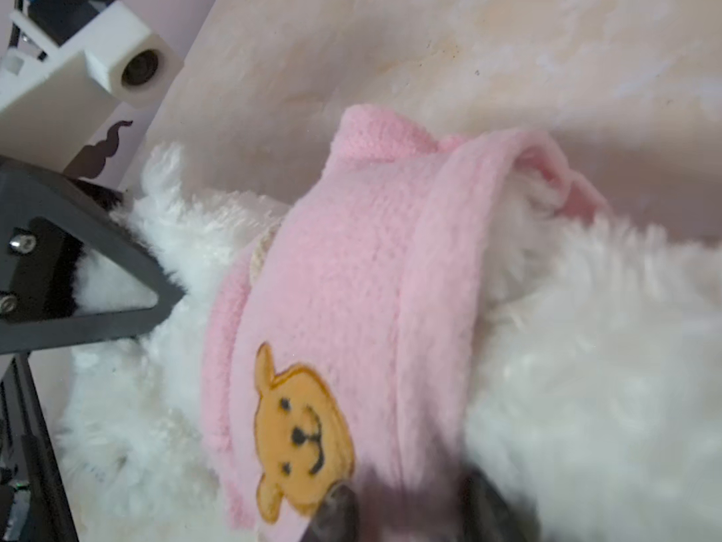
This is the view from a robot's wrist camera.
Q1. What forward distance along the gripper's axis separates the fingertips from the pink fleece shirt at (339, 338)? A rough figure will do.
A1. 2 centimetres

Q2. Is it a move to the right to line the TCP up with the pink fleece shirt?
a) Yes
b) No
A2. b) No

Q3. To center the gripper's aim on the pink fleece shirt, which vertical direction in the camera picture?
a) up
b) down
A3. a) up

